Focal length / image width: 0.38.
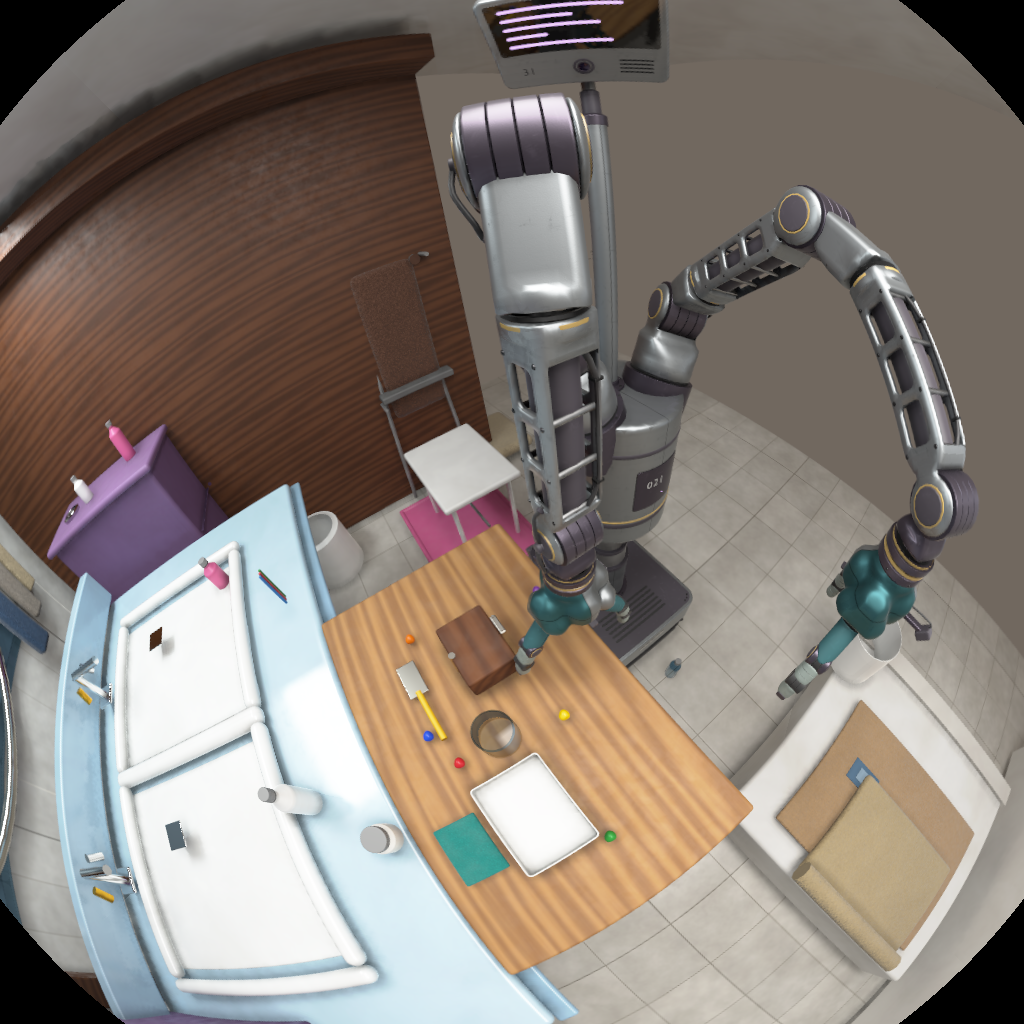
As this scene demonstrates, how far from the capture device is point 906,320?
245 millimetres

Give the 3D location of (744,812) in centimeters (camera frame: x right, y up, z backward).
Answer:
(46.7, -60.4, -51.0)

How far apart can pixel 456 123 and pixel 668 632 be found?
174.7cm

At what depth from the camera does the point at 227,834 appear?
21.31 inches

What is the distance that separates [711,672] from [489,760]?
4.109 ft

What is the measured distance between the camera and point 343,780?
2.215ft

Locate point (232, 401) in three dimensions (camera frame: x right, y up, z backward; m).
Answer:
(-1.392, 0.550, -1.523)

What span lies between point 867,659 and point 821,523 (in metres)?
1.239

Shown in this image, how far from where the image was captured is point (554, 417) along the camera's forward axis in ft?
1.182

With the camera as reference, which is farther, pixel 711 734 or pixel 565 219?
pixel 711 734

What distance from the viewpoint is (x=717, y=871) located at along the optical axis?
883 mm

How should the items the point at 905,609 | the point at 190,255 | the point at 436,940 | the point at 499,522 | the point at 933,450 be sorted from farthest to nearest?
the point at 499,522 > the point at 190,255 > the point at 436,940 > the point at 905,609 > the point at 933,450

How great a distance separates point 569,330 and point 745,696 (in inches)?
69.19

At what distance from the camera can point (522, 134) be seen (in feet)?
0.613

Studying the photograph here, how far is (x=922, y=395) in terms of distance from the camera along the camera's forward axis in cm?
23.6

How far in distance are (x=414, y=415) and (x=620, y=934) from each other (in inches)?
109.24

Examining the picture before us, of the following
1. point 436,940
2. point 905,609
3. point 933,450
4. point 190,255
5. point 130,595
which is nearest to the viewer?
point 933,450

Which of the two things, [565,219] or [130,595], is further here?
[130,595]

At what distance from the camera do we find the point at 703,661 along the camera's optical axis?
5.001 ft

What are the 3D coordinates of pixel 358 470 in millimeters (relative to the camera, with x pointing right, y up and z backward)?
(-927, 250, -2202)

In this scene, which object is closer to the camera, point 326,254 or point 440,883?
point 440,883

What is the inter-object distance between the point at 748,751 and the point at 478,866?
130.2 centimetres

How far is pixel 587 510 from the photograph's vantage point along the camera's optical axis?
18.12 inches
